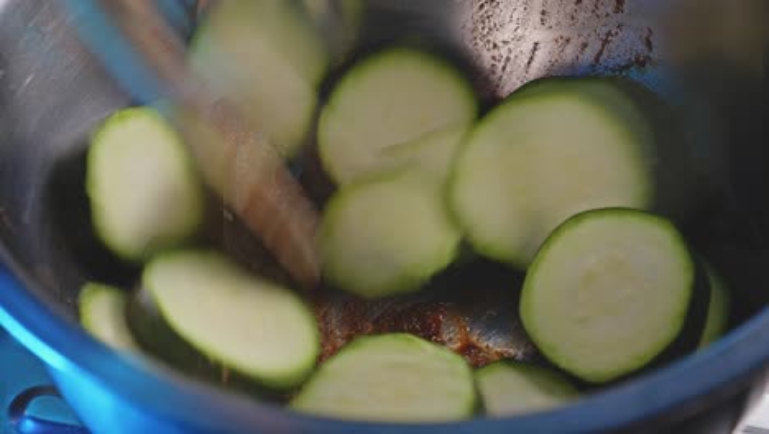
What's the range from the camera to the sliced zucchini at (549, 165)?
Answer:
Somewhere near 39.7 centimetres.
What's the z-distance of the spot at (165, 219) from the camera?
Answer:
About 38.3 centimetres.
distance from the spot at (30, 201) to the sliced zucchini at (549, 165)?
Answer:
Approximately 12.2 centimetres.
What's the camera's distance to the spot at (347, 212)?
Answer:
About 40.2 centimetres from the camera.
